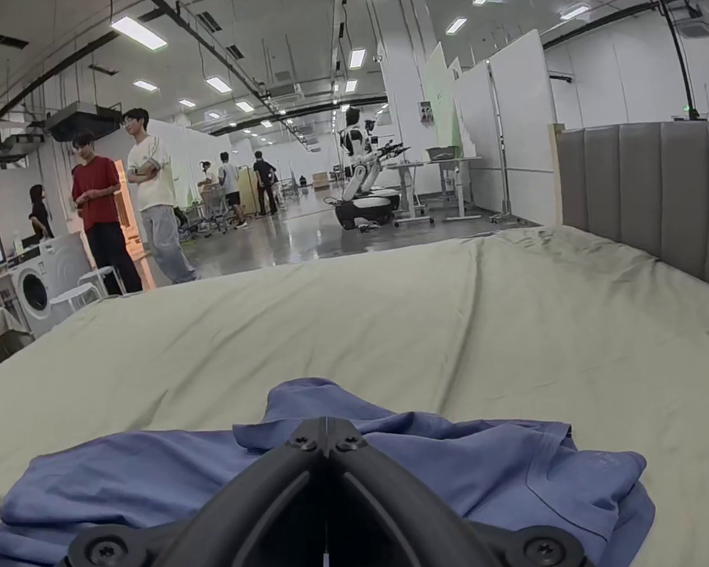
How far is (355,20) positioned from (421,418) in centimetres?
821.4

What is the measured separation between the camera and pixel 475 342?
0.450 metres

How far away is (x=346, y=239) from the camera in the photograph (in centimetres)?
368.9

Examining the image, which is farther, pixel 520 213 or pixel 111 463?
pixel 520 213

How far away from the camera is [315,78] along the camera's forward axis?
7405 mm

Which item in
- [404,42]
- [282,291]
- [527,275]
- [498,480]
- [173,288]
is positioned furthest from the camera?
[404,42]

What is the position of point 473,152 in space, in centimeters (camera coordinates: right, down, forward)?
(139.4, -149.8, 334.0)

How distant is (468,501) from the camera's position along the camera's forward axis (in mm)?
196

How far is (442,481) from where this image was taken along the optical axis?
0.708ft

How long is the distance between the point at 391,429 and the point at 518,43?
3.232 meters

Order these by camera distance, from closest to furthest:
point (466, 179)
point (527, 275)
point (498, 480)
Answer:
point (498, 480) → point (527, 275) → point (466, 179)

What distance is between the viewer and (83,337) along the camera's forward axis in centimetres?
68.8

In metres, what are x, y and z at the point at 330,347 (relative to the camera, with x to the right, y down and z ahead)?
(-0.037, 0.102, 0.499)

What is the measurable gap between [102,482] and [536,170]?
3.283 m

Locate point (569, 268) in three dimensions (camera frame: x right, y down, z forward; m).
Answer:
(0.512, -0.037, 0.649)

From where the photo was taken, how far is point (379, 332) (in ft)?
1.719

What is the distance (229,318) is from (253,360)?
226 millimetres

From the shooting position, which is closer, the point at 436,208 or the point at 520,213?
the point at 520,213

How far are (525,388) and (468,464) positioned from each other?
0.526ft

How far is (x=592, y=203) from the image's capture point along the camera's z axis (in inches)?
32.66

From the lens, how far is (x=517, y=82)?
2.352m

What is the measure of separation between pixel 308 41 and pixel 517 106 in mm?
6993

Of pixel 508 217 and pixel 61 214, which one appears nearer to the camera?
pixel 508 217
